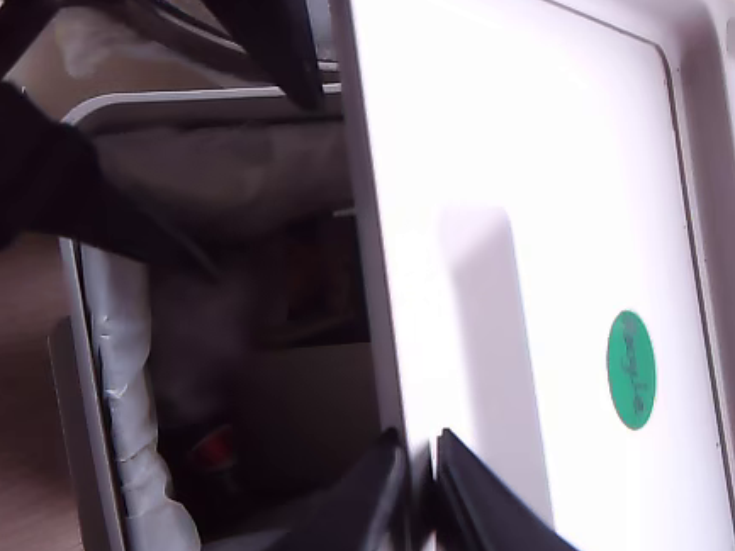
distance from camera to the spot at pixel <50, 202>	7.0 in
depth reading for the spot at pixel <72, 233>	7.4 in
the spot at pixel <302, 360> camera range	20.7 in
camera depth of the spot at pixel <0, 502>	34.3 in
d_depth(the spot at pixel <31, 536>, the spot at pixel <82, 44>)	21.2 in
